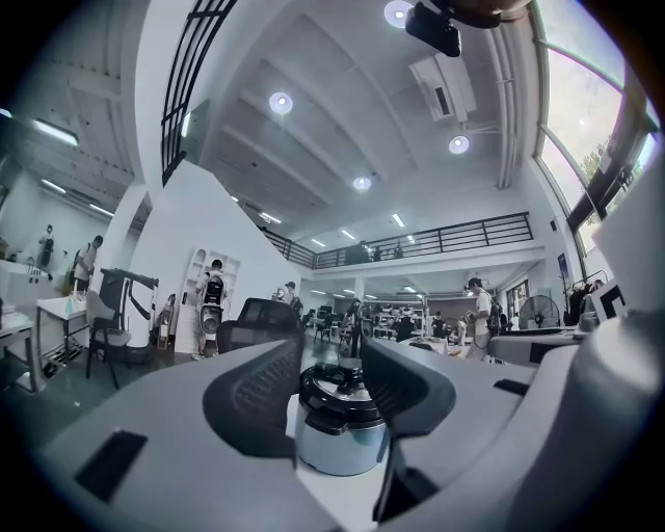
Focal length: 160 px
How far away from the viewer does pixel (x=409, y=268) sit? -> 4.59 meters.
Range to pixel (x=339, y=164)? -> 5.20 meters.
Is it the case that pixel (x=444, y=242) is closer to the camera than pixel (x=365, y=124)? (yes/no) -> No.
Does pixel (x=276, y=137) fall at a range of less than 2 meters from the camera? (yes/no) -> No.
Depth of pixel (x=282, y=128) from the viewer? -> 4.03 meters.
